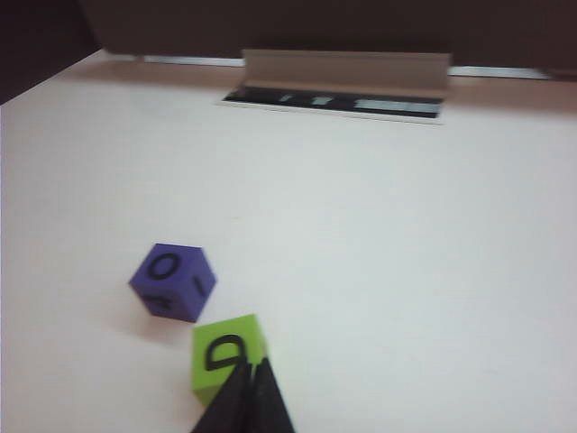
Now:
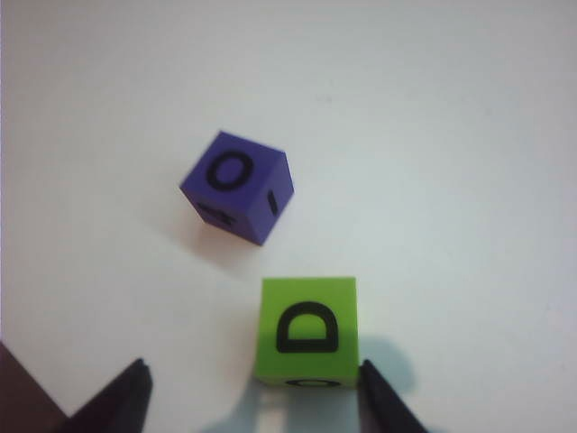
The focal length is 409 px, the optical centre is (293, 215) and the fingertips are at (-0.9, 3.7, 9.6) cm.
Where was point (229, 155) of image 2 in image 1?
[163, 256]
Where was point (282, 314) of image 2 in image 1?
[207, 347]
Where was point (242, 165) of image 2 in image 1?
[173, 260]
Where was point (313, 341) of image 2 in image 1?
[229, 358]
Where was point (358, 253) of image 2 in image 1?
[266, 311]
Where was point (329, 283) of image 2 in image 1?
[238, 321]
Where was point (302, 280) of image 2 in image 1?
[220, 323]
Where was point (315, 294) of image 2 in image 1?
[229, 329]
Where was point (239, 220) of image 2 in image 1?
[174, 300]
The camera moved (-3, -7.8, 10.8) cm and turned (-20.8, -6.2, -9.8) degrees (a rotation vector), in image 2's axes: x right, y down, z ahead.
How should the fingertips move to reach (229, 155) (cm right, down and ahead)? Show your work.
Match in image 1: (163, 256)
Lens distortion: small
With the camera's turn undone = (163, 256) rotated by (20.8, 6.2, 9.8) degrees = (214, 87)
Disparity in y = 87 - 155 = -68 px
Pixels from centre = 87 - 215 = -128 px
Depth = (focal length × move down - pixels from centre × move ahead) / disparity = (409 × (-7.8) - (-128) × 10.8) / (-68) = (-3190.2 - (-1382.4)) / (-68) = -1807.8 / (-68) = 26.6 cm
Right of the camera = (x - centre x) × depth / focal length = (229 - 293) × 26.6 / 409 = -4.2 cm
Down from the camera = (y - centre y) × depth / focal length = (155 - 215) × 26.6 / 409 = -3.9 cm
From the fingertips = (right, down, depth) - fingertips = (-4.2, -3.9, 26.6) - (-0.9, 3.7, 9.6) = (-3.3, -7.6, 17.0) cm
Between the fingers? no
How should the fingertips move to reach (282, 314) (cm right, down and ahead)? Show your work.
Match in image 1: (207, 347)
Lens distortion: small
With the camera's turn undone = (207, 347) rotated by (20.8, 6.2, 9.8) degrees = (248, 182)
Disparity in y = 182 - 314 = -132 px
Pixels from centre = 182 - 215 = -33 px
Depth = (focal length × move down - pixels from centre × move ahead) / disparity = (409 × (-7.8) - (-33) × 10.8) / (-132) = (-3190.2 - (-356.4)) / (-132) = -2833.8 / (-132) = 21.5 cm
Right of the camera = (x - centre x) × depth / focal length = (282 - 293) × 21.5 / 409 = -0.6 cm
Down from the camera = (y - centre y) × depth / focal length = (314 - 215) × 21.5 / 409 = 5.2 cm
From the fingertips = (right, down, depth) - fingertips = (-0.6, 5.2, 21.5) - (-0.9, 3.7, 9.6) = (0.3, 1.5, 11.9) cm
Between the fingers? no
